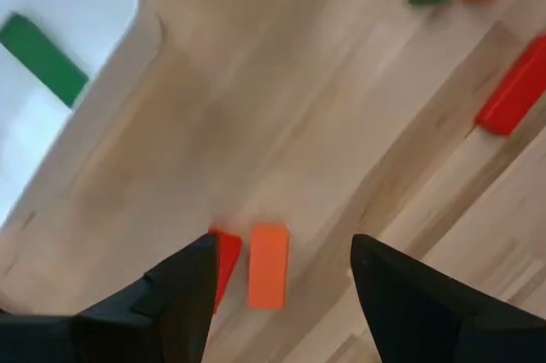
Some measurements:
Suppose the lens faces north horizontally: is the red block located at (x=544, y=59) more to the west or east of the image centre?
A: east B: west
A: east
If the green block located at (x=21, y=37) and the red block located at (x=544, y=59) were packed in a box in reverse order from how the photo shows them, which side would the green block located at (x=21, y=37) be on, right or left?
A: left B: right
B: right
